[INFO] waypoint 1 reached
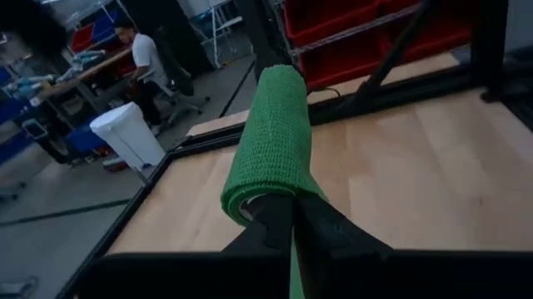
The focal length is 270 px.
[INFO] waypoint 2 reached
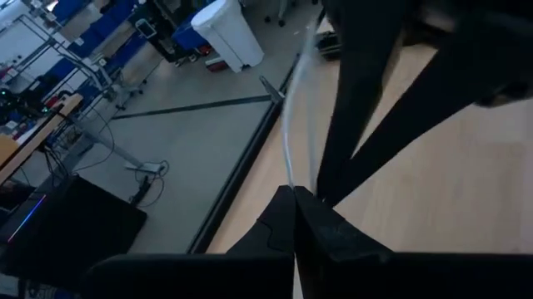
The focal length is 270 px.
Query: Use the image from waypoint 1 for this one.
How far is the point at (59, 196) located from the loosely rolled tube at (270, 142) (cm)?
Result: 385 cm
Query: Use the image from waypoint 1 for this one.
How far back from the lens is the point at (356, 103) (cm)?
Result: 56 cm
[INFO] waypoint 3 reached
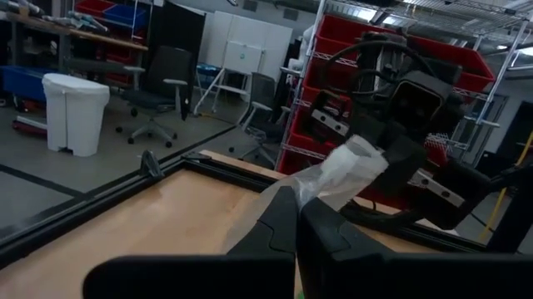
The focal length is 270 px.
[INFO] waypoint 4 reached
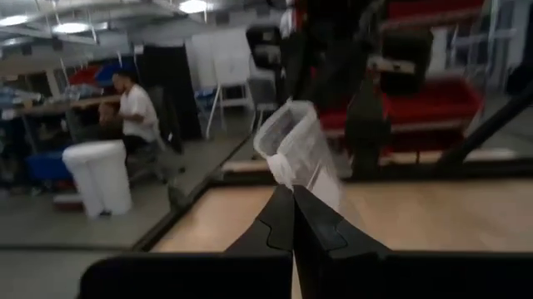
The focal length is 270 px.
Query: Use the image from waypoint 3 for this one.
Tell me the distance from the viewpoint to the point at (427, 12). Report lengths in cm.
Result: 295 cm
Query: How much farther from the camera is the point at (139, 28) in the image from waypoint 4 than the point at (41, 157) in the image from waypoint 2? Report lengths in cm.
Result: 294 cm
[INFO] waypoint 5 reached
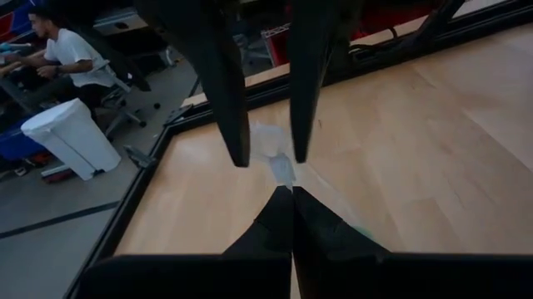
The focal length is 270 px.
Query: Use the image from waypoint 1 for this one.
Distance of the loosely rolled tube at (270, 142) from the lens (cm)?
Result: 11 cm
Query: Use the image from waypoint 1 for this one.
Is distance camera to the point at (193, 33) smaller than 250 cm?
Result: no
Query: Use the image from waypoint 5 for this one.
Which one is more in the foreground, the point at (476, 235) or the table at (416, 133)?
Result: the point at (476, 235)
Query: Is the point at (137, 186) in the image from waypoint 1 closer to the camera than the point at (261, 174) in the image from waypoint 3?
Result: no
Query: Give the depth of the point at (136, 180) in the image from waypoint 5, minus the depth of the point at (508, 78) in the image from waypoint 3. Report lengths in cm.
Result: -425 cm
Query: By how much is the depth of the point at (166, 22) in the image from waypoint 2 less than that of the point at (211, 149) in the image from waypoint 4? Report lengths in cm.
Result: 71 cm
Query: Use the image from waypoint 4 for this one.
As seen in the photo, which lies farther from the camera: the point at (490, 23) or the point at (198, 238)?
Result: the point at (490, 23)
